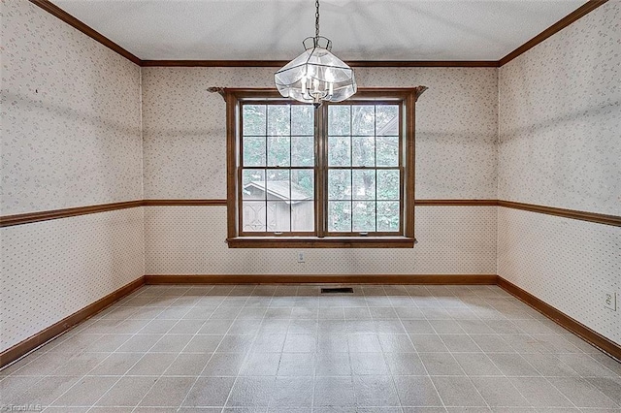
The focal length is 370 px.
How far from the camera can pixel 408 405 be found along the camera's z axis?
207cm

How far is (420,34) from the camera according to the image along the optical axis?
11.7ft

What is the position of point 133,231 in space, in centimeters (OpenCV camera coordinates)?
(-202, 28, 423)

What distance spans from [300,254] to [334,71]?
2.52m

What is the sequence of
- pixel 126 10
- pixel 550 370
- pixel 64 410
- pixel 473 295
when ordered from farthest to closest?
pixel 473 295, pixel 126 10, pixel 550 370, pixel 64 410

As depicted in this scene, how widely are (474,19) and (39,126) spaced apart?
12.0 ft

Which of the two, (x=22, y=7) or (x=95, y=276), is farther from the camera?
(x=95, y=276)

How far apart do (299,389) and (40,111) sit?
2772mm

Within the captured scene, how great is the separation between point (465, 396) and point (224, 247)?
308cm

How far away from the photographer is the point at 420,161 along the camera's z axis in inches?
174

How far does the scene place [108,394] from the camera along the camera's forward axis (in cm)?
220

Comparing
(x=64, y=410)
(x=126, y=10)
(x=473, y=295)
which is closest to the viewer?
(x=64, y=410)

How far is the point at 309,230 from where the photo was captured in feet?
15.0

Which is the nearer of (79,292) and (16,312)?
(16,312)

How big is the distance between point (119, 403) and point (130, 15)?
299 centimetres

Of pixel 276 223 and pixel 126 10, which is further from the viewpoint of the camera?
pixel 276 223

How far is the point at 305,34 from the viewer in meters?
3.57

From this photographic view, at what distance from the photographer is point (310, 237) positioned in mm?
4523

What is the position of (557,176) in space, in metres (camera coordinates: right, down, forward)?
(2.20, -0.26, 3.31)

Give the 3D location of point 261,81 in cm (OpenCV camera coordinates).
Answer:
(-58, -146, 436)

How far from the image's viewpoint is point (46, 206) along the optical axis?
2879 mm

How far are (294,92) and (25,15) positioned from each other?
2.03 m

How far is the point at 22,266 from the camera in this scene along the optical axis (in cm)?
266
